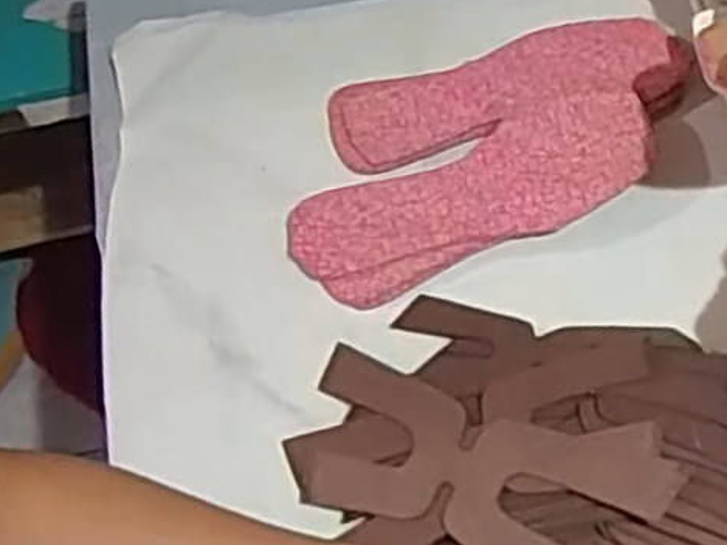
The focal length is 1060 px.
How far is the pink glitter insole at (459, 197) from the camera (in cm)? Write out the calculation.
Edge pixels: (296, 265), (649, 125)
True size ~ 24.5 cm
Size in pixels = sqrt((649 - 296)**2 + (265 - 125)**2) = 380 px
Distance = focal length * true size / size in pixels = 1060 * 24.5 / 380 = 68.3 cm
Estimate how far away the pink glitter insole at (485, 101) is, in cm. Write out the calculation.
Edge pixels: (330, 135), (690, 49)
True size ~ 25.8 cm
Size in pixels = sqrt((690 - 330)**2 + (135 - 49)**2) = 370 px
Distance = focal length * true size / size in pixels = 1060 * 25.8 / 370 = 73.9 cm
